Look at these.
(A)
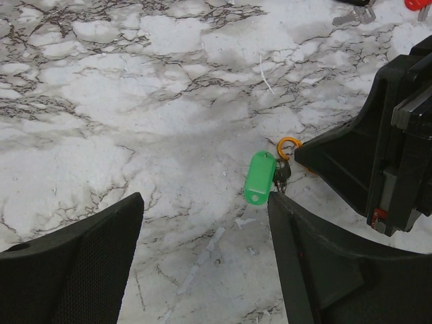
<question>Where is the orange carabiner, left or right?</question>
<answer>right</answer>
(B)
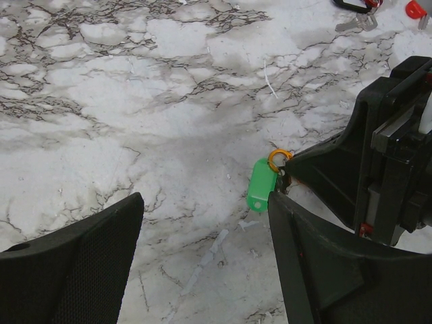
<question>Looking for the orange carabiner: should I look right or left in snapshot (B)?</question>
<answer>right</answer>
